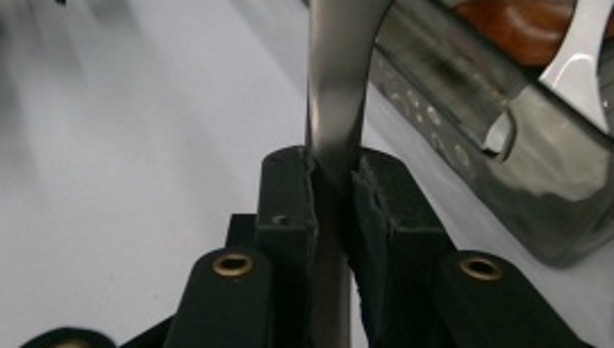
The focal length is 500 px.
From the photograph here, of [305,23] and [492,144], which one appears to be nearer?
[492,144]

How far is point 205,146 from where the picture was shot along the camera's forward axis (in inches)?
9.13

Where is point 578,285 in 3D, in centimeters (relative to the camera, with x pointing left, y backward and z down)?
(-9.4, -17.8, 3.8)

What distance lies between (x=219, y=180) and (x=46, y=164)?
0.093 meters

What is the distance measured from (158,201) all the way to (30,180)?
72 mm

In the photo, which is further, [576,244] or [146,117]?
[146,117]

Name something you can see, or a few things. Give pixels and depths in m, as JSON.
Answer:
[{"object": "wooden spoon", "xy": [535, 21], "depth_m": 0.214}, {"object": "white utensil", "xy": [583, 48], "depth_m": 0.208}]

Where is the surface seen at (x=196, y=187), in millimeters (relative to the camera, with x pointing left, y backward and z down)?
(50, -220, 6)

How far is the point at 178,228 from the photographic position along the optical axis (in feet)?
0.691

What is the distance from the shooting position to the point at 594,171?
134mm

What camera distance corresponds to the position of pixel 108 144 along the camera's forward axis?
0.791 feet

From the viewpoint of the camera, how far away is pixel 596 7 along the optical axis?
0.217 m

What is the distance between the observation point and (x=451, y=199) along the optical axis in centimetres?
20.1

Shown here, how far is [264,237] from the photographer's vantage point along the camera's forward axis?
7.2 cm

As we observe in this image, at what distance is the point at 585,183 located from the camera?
140 millimetres

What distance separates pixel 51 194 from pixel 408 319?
208 mm

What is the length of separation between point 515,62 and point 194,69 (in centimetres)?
17.1

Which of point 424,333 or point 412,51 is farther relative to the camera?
point 412,51
